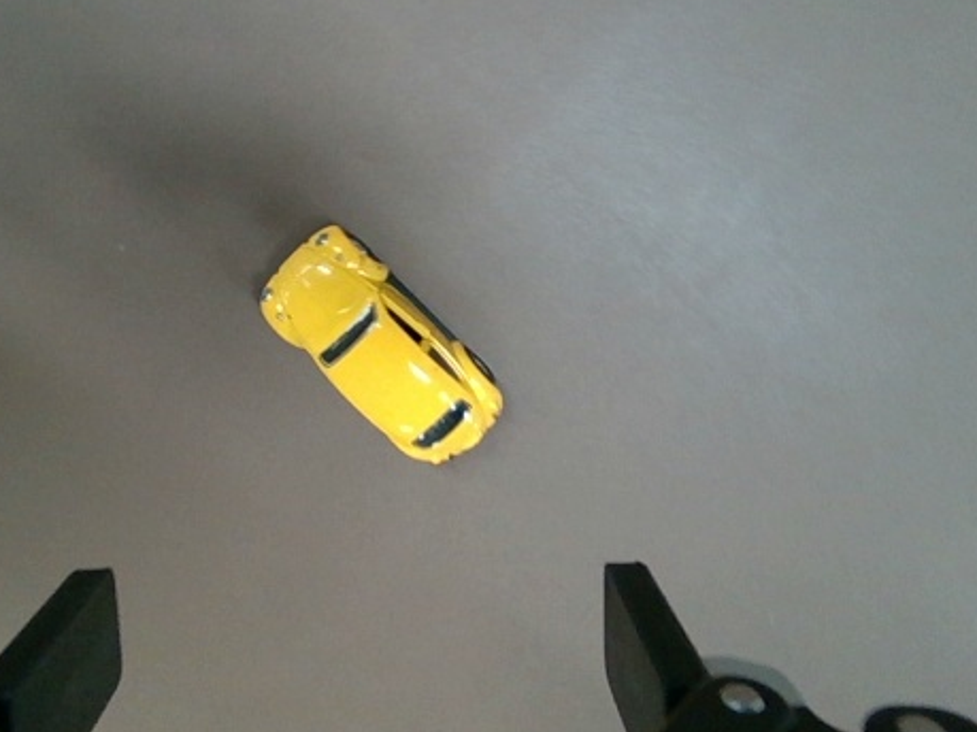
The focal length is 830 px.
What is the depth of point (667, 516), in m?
0.339
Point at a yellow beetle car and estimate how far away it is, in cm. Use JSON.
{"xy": [335, 303], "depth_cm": 29.8}
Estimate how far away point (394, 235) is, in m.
0.332
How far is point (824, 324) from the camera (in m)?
0.321
